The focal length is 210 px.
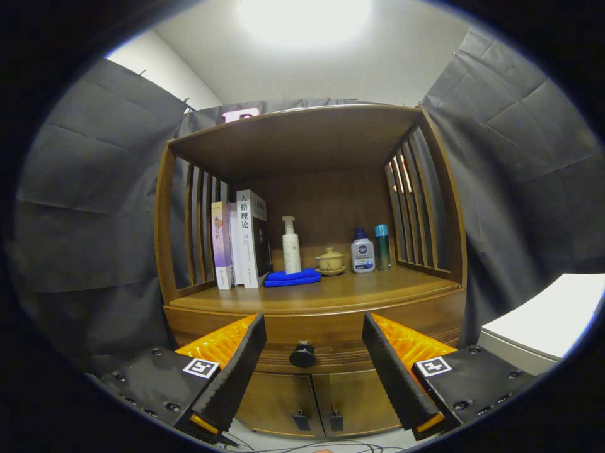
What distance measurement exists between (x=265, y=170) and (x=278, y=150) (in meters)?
0.145

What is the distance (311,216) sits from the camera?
660 millimetres

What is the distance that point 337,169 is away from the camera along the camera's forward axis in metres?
0.662

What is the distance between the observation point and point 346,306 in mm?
276

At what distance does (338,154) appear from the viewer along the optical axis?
53.5 centimetres

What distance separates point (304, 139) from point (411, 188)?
284 mm

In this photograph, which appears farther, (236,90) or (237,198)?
(236,90)

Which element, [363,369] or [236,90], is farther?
[236,90]

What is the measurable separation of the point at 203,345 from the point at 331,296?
27.9 centimetres

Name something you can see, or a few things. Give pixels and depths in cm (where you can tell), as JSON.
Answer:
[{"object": "countertop stand upright books", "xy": [241, 241], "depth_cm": 48.0}, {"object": "small lidded pot", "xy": [331, 261], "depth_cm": 54.2}, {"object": "white-and-blue bottle", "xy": [362, 251], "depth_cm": 54.0}, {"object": "round black knob", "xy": [301, 357], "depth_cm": 22.0}, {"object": "wooden countertop", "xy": [350, 290], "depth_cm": 36.2}, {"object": "white box", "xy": [545, 321]}]

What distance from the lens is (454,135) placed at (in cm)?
91.8

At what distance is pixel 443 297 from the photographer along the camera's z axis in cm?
24.3

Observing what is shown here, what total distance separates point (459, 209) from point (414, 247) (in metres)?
0.228

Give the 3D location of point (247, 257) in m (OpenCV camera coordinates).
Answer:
(-0.130, 0.084, 0.474)

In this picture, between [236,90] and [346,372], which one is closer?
[346,372]

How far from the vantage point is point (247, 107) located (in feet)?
5.369

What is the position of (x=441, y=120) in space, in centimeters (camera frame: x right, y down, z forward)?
(94.9, -87.9, 101.2)

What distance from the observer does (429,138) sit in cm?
29.7
